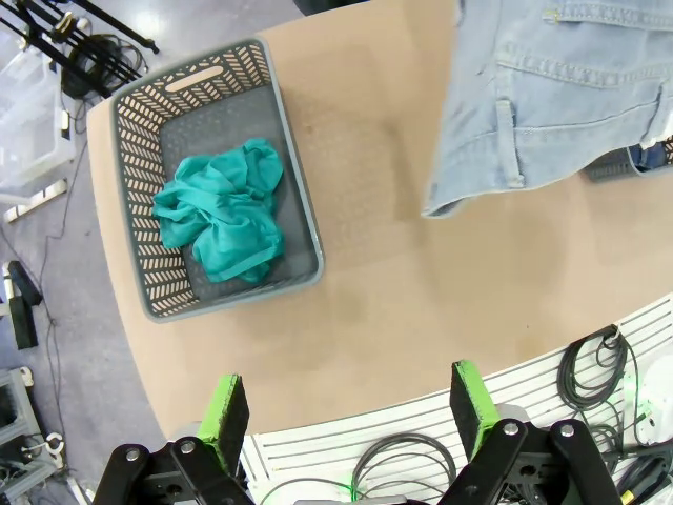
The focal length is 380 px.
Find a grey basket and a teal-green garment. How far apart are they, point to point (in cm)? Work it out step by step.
Grey basket: at (218, 100), depth ≈ 52.1 cm
Teal-green garment: at (218, 202), depth ≈ 40.0 cm
Offset across the image ≈ 18.0 cm
Depth offset = 52.1 - 40.0 = 12.1 cm
Total distance = √(offset across the image² + depth offset²) = √(18.0² + 12.1²) = 21.7 cm
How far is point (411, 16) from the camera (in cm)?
50.3
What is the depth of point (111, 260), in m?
0.55
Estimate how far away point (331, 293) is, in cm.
51.9
